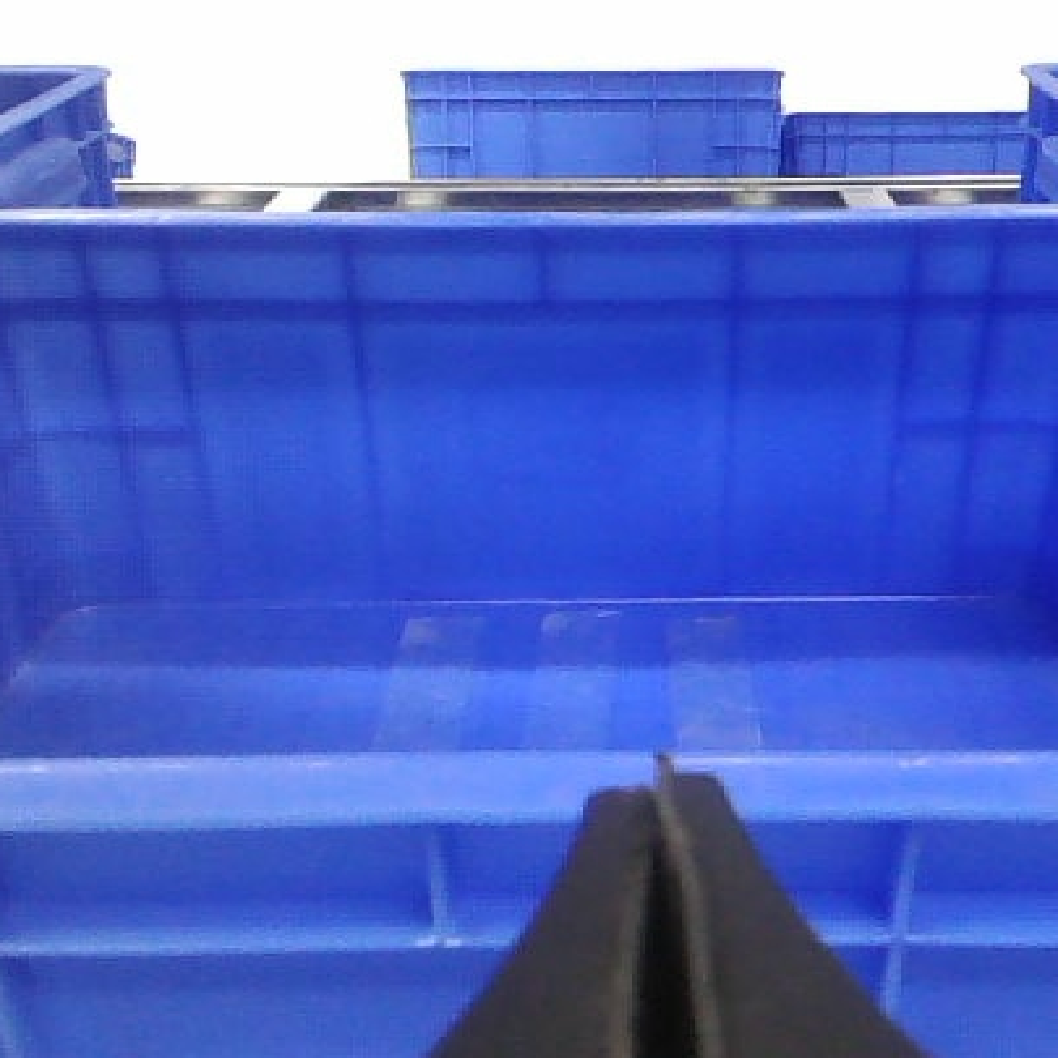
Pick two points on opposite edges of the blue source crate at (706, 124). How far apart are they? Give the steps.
Actual size ≈ 42.6 cm
Edge pixels: (408, 124), (779, 124)
Apparent size = 779 - 408 = 371 px
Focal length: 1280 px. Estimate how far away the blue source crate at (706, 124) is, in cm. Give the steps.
Depth = focal length * actual size / apparent size = 1280 * 42.6 / 371 = 147.0 cm
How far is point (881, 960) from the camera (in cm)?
19.9
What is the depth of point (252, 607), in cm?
52.1
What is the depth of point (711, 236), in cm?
45.6
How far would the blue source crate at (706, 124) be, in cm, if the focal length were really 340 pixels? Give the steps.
Depth = focal length * actual size / apparent size = 340 * 42.6 / 371 = 39.0 cm
